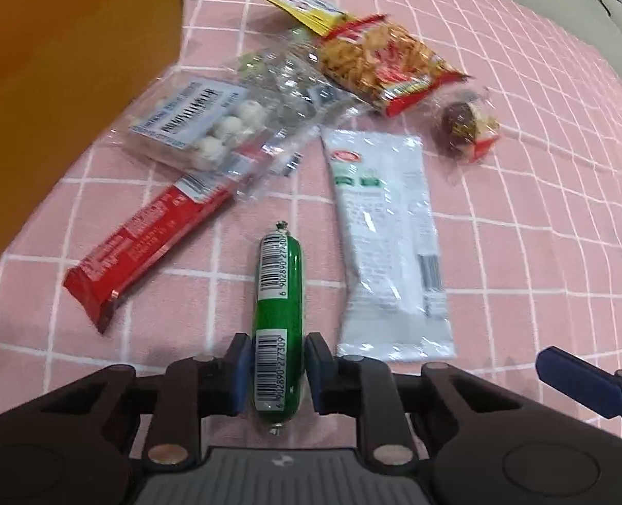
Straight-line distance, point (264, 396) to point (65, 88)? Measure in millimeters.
about 164 mm
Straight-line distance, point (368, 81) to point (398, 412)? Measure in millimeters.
about 204 mm
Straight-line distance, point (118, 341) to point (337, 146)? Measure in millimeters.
about 159 mm
